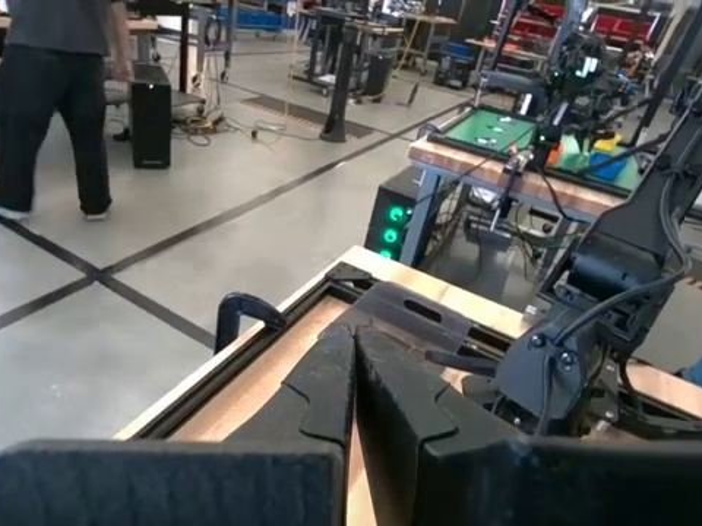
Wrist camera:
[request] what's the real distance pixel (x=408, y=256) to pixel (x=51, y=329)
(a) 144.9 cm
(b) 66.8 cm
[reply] a
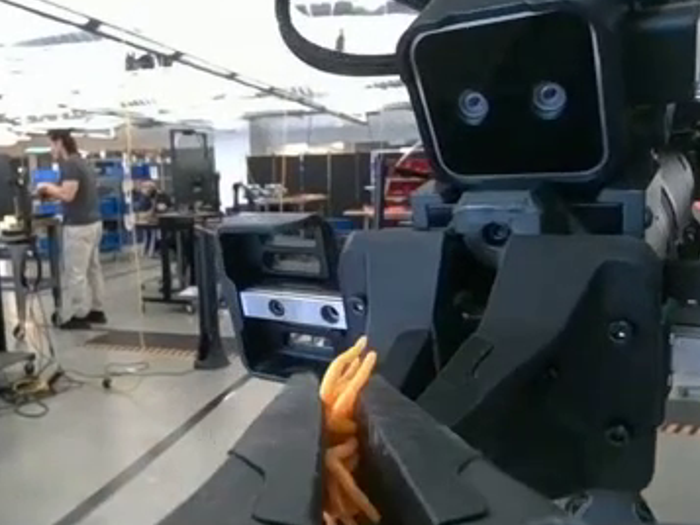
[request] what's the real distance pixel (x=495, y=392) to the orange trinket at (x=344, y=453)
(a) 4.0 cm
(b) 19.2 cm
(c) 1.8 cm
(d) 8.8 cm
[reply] a
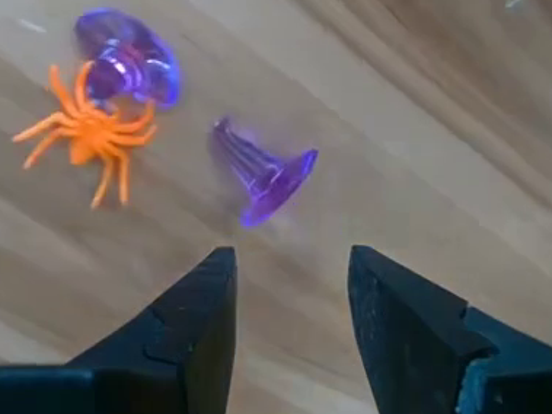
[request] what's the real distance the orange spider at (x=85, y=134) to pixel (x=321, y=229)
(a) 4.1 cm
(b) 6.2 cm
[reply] b
